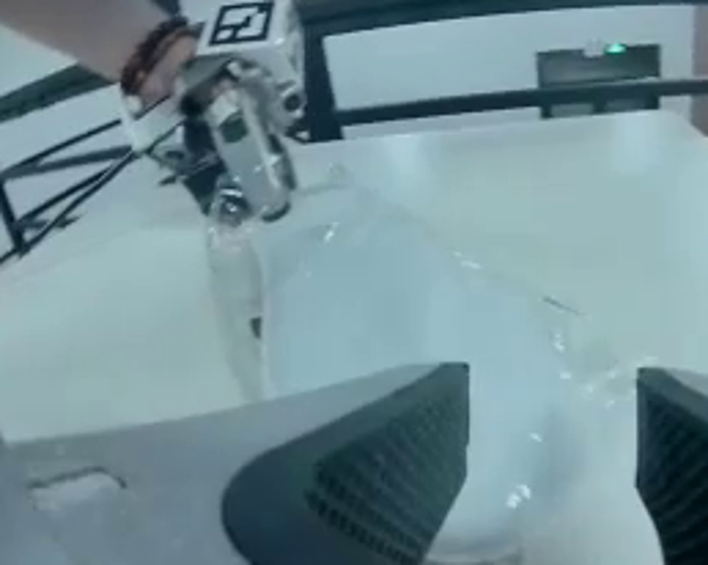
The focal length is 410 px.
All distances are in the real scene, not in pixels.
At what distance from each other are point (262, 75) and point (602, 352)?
325mm

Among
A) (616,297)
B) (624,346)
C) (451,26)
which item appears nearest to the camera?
(624,346)

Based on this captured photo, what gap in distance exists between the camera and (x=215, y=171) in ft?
1.20

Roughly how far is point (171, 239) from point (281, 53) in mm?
219

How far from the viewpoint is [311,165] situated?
54.6cm

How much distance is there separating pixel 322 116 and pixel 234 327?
0.64 m

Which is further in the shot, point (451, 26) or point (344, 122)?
point (451, 26)

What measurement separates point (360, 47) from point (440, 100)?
5.62 m

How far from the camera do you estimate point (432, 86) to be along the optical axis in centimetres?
551.5

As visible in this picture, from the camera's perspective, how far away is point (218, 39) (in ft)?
1.06

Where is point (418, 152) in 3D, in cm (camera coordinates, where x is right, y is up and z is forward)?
(7.1, 15.5, 49.4)

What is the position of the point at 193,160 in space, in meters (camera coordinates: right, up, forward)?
(-0.138, 0.093, 0.361)

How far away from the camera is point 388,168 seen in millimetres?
470

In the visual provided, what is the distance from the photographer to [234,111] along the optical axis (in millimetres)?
313

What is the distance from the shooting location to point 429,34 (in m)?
5.07

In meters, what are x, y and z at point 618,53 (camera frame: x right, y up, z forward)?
(3.489, 3.158, 4.346)

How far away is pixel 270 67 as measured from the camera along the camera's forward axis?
1.098 ft

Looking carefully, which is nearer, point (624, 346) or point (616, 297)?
point (624, 346)

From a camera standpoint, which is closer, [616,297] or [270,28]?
[616,297]

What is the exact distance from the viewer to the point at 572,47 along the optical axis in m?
4.49

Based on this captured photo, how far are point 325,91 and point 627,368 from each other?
777 mm

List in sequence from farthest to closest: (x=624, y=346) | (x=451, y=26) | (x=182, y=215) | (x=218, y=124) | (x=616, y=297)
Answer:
(x=451, y=26), (x=182, y=215), (x=218, y=124), (x=616, y=297), (x=624, y=346)

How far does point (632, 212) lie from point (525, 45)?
577.6 cm
